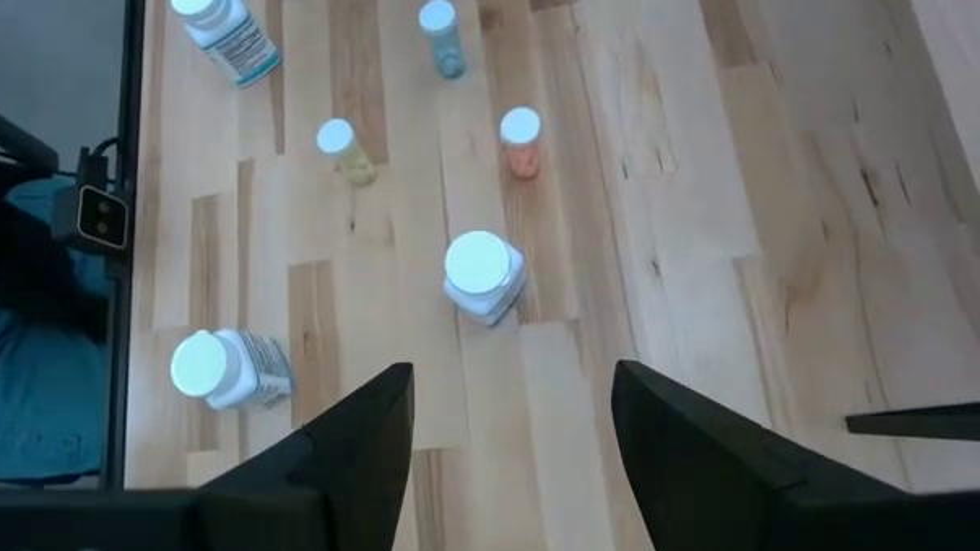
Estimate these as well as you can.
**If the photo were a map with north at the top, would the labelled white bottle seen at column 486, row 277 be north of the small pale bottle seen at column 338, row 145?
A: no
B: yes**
A

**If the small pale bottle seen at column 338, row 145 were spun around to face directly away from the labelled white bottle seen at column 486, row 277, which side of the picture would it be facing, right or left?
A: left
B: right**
A

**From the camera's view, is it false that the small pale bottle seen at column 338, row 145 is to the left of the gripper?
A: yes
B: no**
B

